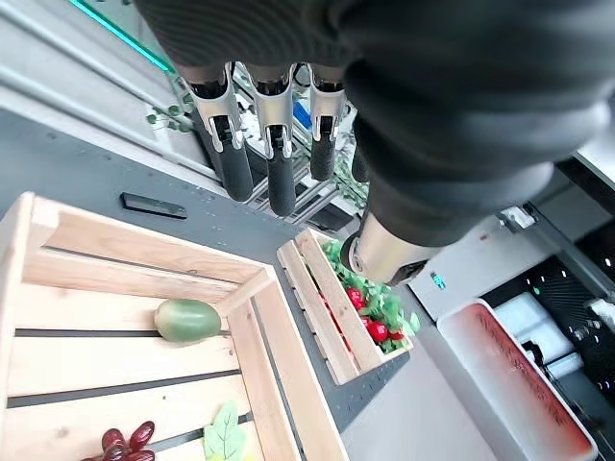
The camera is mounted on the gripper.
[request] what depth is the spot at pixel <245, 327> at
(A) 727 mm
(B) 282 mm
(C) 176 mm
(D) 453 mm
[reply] (D) 453 mm
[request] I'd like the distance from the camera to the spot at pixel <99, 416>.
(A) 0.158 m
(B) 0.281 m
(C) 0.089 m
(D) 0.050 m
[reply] (B) 0.281 m
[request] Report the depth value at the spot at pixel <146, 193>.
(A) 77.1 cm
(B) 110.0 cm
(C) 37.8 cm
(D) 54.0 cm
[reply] (D) 54.0 cm
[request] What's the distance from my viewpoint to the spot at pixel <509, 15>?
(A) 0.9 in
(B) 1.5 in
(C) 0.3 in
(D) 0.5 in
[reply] (B) 1.5 in
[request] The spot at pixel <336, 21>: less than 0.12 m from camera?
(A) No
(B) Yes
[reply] (B) Yes
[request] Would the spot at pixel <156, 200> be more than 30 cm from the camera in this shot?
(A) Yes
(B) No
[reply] (A) Yes
